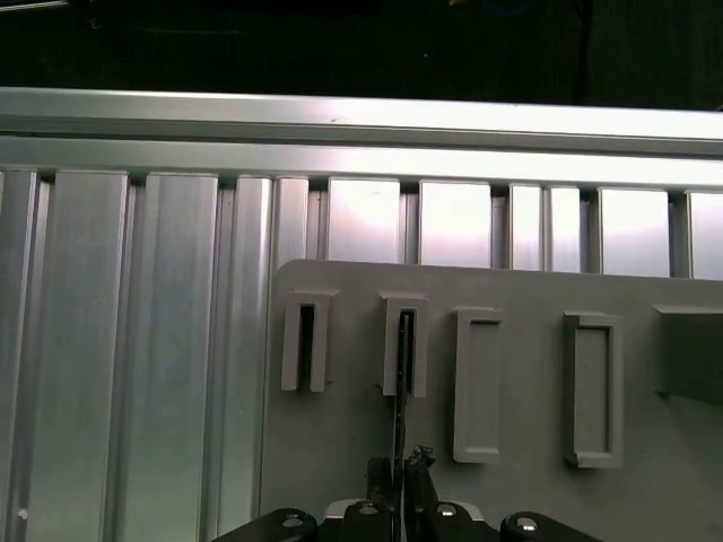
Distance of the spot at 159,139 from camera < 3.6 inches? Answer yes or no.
no
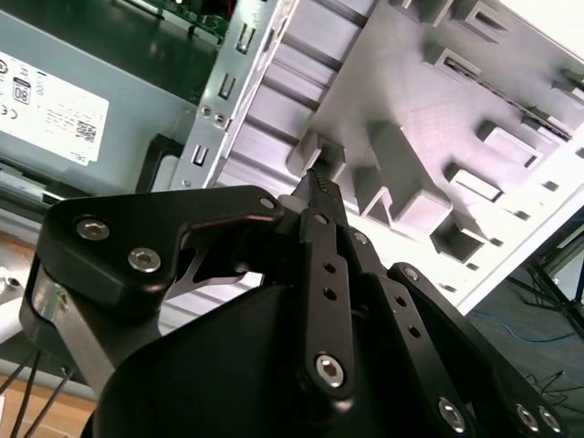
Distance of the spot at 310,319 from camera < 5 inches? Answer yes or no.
yes
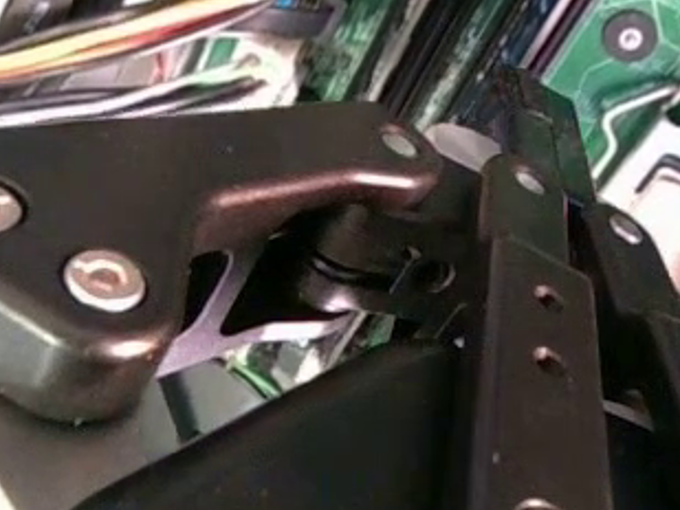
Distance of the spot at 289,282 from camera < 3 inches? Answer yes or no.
no
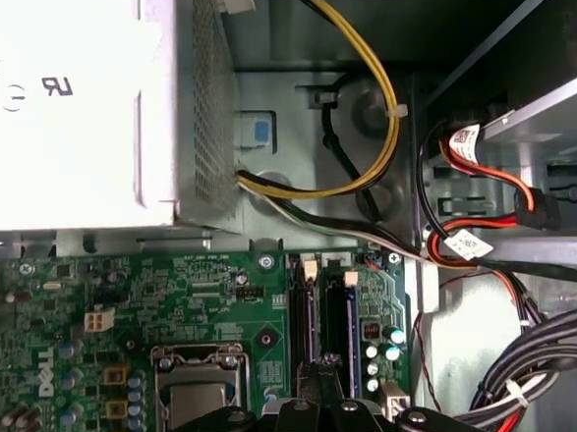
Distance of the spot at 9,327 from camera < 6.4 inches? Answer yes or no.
no
